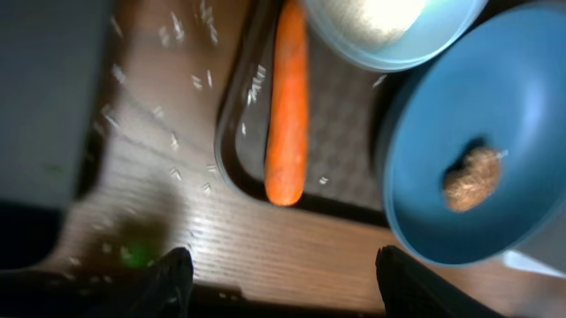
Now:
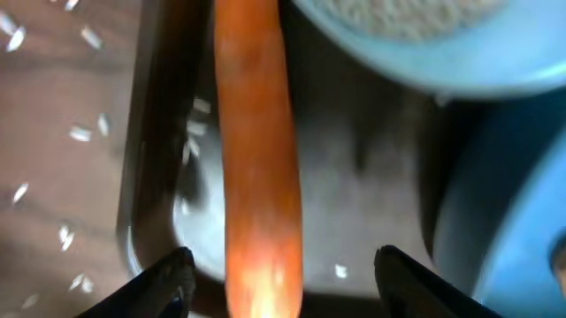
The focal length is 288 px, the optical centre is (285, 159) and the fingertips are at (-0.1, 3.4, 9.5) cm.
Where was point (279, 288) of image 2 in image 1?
[299, 162]
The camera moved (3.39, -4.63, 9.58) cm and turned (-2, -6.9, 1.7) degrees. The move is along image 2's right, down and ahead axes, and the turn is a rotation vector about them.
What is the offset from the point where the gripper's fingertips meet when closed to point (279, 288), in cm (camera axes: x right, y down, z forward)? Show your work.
Match in image 1: (299, 162)
Lens distortion: small
Without the rotation = (299, 162) rotated by (2, 6.9, -1.7) degrees = (334, 151)
Disparity in y = 151 - 288 = -137 px
Pixels from centre = 151 - 159 = -8 px
Depth = (focal length · move down - pixels from centre · move ahead) / disparity = (288 · (-4.63) - (-8) · 9.58) / (-137) = (-1333.44 - (-76.64)) / (-137) = -1256.8 / (-137) = 9.2 cm
Right of the camera = (x - centre x) · depth / focal length = (279 - 285) · 9.2 / 288 = -0.2 cm
Down from the camera = (y - centre y) · depth / focal length = (288 - 159) · 9.2 / 288 = 4.1 cm
Offset = (right, down, depth) - fingertips = (-0.2, 4.1, 9.2) - (-0.1, 3.4, 9.5) = (-0.1, 0.7, -0.3) cm
Would the fingertips close on that exact spot? yes
